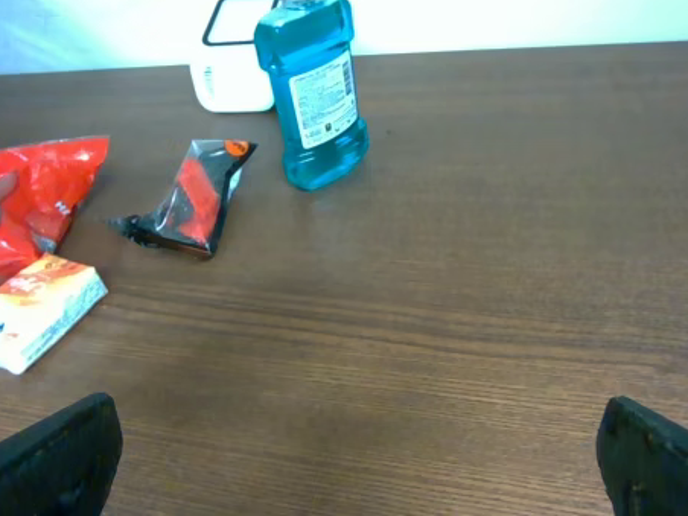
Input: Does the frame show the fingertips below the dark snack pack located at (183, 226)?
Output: Yes.
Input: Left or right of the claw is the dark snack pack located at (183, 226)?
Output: Looks like left.
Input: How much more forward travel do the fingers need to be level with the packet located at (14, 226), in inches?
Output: About 10.1 inches along the axis.
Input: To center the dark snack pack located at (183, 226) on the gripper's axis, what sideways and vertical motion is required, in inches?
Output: The gripper should go 5.0 inches to the left and 2.6 inches down.
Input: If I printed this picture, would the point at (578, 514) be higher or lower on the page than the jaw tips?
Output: The point at (578, 514) is lower in the picture.
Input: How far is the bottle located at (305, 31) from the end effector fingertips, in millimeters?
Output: 295 millimeters from the fingertips.
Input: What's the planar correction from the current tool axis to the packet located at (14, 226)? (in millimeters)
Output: The in-plane displacement from the gripper axis to the packet located at (14, 226) amounts to 252 millimeters to the left and 68 millimeters down.
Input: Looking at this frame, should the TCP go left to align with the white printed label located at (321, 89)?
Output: yes
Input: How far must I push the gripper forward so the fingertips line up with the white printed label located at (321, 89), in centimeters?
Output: Roughly 30.2 centimeters.
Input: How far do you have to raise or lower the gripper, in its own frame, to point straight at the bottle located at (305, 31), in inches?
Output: The up/down offset of the bottle located at (305, 31) from the tool axis, in the tool frame, is 2.4 inches up.
